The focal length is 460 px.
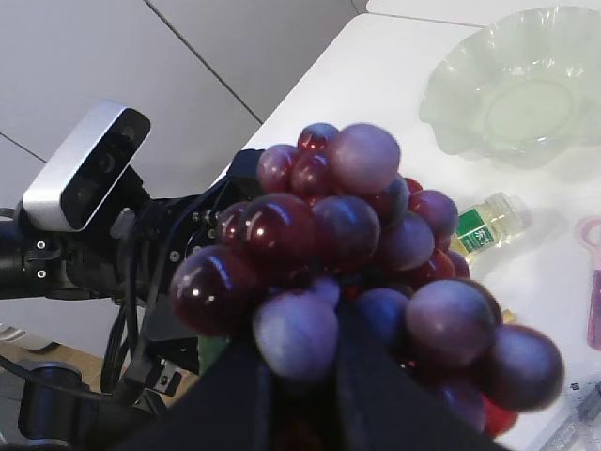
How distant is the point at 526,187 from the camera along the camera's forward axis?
498mm

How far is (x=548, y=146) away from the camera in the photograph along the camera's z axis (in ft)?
1.652

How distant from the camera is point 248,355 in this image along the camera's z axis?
86 millimetres

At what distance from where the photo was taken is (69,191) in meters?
0.250

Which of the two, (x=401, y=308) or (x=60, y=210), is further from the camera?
(x=60, y=210)

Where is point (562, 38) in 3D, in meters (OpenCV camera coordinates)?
(0.299, -0.194, 0.536)

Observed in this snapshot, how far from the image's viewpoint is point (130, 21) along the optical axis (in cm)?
103.8

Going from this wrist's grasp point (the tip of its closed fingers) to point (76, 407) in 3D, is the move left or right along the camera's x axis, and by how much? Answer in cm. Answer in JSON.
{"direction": "left", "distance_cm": 24.0}

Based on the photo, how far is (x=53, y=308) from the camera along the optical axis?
1.288 m

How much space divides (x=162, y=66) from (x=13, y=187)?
17.47 inches

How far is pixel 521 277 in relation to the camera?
44.9 centimetres

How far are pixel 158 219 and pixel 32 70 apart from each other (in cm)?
89.6

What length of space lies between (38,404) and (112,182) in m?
0.326

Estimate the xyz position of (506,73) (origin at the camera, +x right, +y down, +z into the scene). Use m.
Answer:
(0.258, -0.169, 0.586)

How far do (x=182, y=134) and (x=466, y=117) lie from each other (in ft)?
2.765

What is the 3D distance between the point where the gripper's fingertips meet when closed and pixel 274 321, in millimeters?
34

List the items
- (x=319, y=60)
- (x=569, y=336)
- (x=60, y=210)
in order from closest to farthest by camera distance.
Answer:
1. (x=60, y=210)
2. (x=569, y=336)
3. (x=319, y=60)

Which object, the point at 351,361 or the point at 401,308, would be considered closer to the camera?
the point at 351,361

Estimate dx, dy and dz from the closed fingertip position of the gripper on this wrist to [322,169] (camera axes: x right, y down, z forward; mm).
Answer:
(7, -36, 10)

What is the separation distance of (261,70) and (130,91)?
34.8 centimetres

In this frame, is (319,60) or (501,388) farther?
(319,60)

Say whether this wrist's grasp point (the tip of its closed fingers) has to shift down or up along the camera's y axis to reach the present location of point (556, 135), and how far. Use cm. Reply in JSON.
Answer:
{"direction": "up", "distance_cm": 10.4}

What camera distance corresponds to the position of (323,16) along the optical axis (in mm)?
1254

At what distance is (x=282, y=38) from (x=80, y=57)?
0.500m

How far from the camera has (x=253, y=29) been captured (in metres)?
1.185

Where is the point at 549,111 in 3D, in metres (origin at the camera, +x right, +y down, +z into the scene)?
(0.281, -0.109, 0.529)

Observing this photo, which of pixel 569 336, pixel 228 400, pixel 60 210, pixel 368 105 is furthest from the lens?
pixel 368 105
